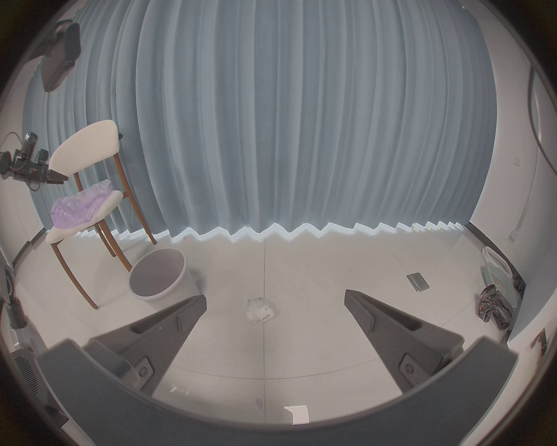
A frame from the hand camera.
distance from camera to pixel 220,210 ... 85.2 cm
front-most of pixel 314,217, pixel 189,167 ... pixel 189,167
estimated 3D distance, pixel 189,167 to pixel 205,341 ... 77.7 cm
